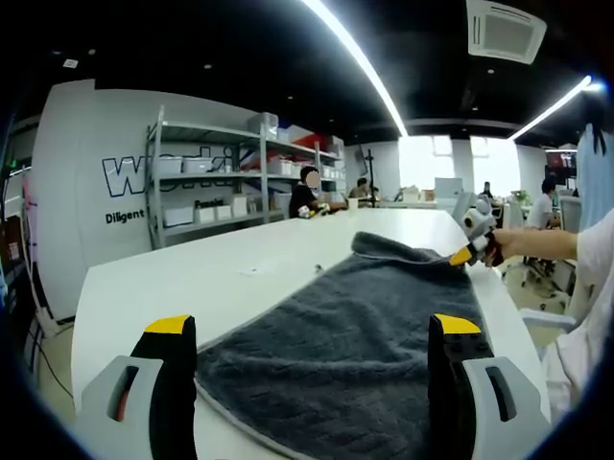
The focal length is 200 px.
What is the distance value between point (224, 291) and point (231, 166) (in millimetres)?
2957

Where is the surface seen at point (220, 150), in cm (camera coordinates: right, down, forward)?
(-135.3, -118.5, 267.9)

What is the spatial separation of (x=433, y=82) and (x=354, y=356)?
4.285m

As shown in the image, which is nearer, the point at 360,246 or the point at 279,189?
the point at 360,246

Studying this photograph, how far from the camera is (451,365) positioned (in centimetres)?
6.1

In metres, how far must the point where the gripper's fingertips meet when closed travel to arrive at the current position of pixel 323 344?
0.131

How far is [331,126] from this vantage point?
16.280ft

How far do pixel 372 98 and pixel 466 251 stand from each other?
4.197m

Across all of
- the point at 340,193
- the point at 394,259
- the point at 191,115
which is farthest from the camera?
the point at 340,193

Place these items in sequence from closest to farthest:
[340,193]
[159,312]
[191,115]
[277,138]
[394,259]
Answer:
[159,312]
[394,259]
[191,115]
[277,138]
[340,193]

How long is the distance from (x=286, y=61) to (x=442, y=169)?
5045 mm

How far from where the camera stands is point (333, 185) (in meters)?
5.377

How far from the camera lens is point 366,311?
27.6 cm

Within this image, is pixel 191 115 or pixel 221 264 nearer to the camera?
pixel 221 264

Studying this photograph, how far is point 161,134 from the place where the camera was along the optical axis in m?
1.642

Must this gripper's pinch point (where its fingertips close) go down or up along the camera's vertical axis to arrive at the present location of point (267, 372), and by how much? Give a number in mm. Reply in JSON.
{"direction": "down", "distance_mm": 99}

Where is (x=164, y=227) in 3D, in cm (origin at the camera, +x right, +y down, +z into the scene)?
(-161.6, -2.5, 183.7)

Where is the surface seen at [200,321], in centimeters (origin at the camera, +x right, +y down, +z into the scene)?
(-17.5, 14.5, 26.4)

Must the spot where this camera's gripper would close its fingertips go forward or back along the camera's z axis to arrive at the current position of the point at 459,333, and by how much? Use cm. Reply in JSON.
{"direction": "back", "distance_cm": 5.1}

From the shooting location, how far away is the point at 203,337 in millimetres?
226

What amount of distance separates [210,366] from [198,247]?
687 mm

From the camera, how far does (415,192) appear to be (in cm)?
323.2

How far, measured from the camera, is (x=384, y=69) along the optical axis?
242.6 cm

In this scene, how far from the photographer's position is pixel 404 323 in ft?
0.778

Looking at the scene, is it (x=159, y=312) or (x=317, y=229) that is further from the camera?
(x=317, y=229)

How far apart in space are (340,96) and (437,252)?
3.881 metres

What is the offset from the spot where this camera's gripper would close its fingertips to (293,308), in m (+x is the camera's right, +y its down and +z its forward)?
(-0.025, 0.075, 0.185)
